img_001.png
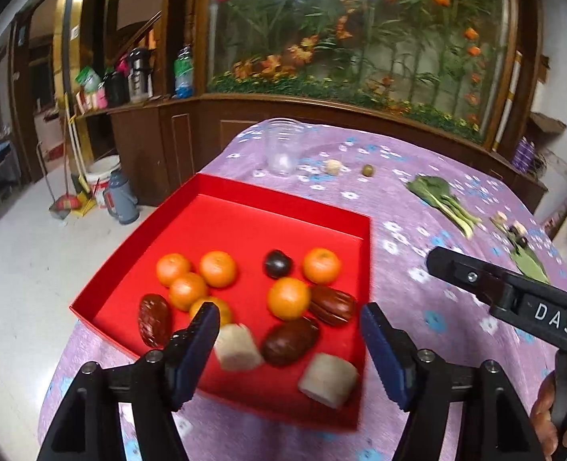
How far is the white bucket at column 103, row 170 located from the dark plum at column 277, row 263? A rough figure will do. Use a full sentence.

A straight line from the white bucket at column 103, row 170 to the dark plum at column 277, row 263 would be 179 cm long.

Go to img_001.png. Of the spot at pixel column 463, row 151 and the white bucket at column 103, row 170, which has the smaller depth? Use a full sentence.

Depth-wise, of the spot at pixel column 463, row 151 and the white bucket at column 103, row 170, the nearer is the spot at pixel column 463, row 151.

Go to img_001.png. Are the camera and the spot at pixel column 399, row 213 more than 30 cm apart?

Yes

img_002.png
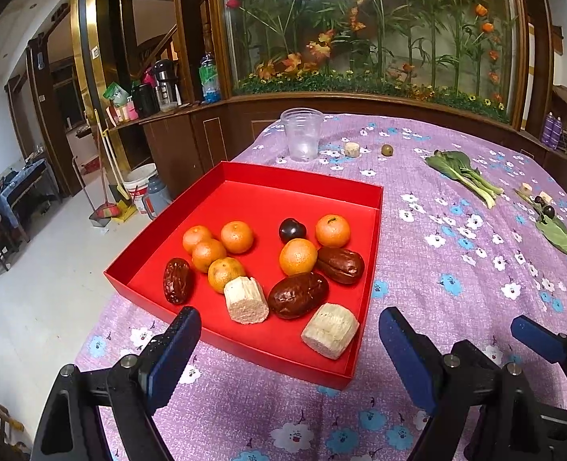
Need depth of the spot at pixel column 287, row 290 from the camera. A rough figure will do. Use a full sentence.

The distance between the camera and the spot at pixel column 287, row 290 comes out to 18 cm.

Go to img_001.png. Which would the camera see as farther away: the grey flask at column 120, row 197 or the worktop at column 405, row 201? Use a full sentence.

Of the grey flask at column 120, row 197 and the worktop at column 405, row 201, the camera is farther from the grey flask.

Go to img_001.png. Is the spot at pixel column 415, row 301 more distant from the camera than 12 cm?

Yes

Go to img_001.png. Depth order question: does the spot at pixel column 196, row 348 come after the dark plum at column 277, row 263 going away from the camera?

No

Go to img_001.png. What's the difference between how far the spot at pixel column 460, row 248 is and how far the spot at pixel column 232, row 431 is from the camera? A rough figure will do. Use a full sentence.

The distance from the camera to the spot at pixel column 460, row 248 minus the distance to the spot at pixel column 232, row 431 comes out to 17 cm.

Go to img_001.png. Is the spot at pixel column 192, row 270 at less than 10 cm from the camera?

No

